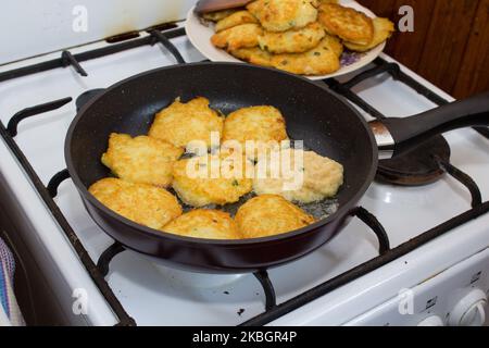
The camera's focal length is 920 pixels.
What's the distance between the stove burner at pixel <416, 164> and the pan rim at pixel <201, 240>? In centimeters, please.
Somewhere around 29.8 centimeters.
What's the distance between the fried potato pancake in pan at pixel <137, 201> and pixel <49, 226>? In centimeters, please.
Somewhere around 8.6 centimeters.
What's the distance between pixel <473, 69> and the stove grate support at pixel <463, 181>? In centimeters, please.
Somewhere around 25.5 centimeters.
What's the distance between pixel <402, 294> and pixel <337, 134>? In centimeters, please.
Somewhere around 18.7 centimeters.
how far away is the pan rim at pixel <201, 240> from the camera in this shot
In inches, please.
Maybe 29.3 inches.
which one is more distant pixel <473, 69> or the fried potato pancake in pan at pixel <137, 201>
The more distant is pixel <473, 69>.
